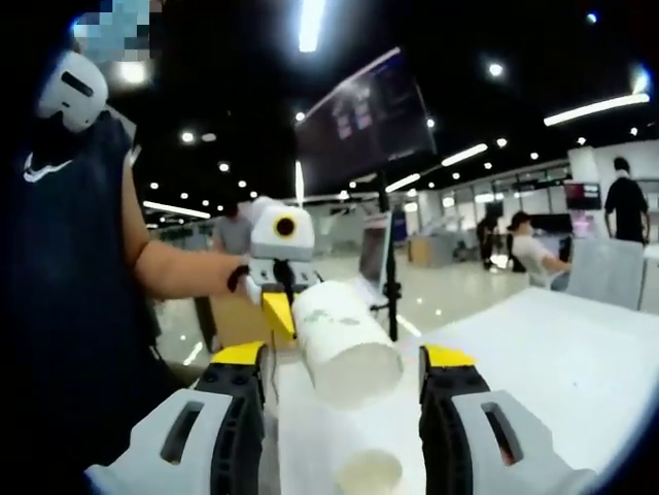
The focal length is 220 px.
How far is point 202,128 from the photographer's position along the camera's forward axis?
236.4cm

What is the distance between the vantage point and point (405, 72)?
0.41 m

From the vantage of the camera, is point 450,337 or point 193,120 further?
point 193,120

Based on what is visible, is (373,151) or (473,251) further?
(473,251)

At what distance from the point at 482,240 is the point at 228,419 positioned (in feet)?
17.50

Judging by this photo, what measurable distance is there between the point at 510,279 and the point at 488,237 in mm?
1241

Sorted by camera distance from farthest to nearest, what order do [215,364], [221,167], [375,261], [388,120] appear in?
[221,167] > [375,261] > [388,120] > [215,364]

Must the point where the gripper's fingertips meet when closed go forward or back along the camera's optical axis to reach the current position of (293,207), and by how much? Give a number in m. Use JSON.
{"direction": "forward", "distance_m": 0.128}

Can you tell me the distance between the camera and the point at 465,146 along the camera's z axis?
3.72 meters

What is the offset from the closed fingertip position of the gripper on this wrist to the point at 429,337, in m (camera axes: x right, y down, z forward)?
(0.276, 0.220, 0.485)

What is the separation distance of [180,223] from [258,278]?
6748 millimetres

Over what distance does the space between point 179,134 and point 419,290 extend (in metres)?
4.76

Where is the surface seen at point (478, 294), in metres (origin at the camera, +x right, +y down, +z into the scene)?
(2.236, 0.701, 2.955)

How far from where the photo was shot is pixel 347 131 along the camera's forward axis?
623mm

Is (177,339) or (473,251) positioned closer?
(177,339)

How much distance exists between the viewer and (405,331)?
233.8 cm

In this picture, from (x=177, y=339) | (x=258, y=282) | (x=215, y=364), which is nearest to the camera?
(x=215, y=364)

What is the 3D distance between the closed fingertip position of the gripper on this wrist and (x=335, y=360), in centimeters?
3.7

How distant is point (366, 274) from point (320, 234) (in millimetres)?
5607

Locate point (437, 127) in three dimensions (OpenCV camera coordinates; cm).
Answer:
(172.5, -217.7, 312.9)

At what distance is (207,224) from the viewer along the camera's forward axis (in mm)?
5297

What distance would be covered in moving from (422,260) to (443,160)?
2475 mm

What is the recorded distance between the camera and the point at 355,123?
585 mm

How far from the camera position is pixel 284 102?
2.31m

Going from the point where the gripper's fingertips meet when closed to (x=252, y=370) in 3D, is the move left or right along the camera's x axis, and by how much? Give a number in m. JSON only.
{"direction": "left", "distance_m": 0.046}

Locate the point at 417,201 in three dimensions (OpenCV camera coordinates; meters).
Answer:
(2.050, -1.289, 5.373)

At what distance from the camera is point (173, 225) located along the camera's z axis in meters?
5.07
